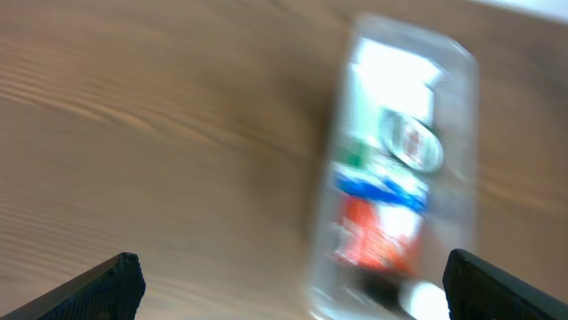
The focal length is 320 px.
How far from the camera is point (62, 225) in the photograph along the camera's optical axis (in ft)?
1.118

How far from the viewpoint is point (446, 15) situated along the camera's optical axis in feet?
1.666

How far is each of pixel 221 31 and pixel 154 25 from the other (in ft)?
0.295

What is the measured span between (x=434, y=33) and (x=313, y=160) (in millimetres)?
295

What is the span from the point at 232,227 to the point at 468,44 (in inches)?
17.89

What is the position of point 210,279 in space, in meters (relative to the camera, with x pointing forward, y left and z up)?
(0.344, 0.079, -0.128)

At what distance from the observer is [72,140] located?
1.209ft

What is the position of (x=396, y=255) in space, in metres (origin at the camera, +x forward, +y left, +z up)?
(0.337, -0.119, -0.101)

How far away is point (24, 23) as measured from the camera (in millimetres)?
406

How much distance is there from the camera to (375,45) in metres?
0.384

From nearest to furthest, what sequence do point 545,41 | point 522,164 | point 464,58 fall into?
point 522,164, point 464,58, point 545,41

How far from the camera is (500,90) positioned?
0.475 m

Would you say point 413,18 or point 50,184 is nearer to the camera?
point 50,184

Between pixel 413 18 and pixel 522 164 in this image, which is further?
pixel 413 18

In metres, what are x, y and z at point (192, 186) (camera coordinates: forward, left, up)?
(0.371, 0.106, -0.030)

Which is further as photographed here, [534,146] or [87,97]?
[534,146]

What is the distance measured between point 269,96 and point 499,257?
355 mm

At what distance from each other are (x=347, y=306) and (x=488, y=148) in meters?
0.293

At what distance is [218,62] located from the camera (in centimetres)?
42.5

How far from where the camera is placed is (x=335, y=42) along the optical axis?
0.460 m

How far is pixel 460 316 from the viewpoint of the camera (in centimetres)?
8.1

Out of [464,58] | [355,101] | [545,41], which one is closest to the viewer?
[355,101]

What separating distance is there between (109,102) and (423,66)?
391 millimetres
